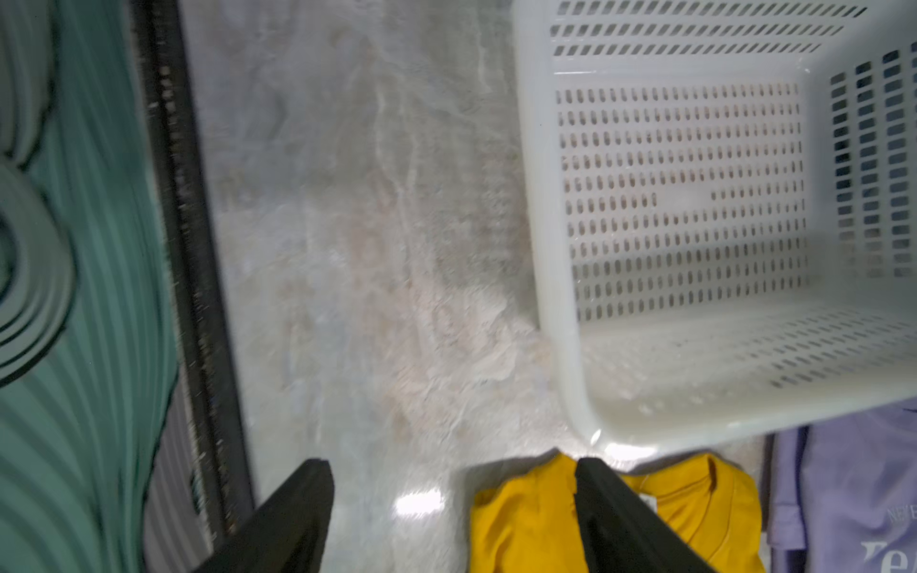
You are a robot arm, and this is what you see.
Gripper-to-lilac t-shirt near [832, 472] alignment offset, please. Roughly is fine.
Just 13 inches right and 7 inches down.
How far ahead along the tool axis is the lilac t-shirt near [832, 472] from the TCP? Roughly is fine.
Still 5 inches.
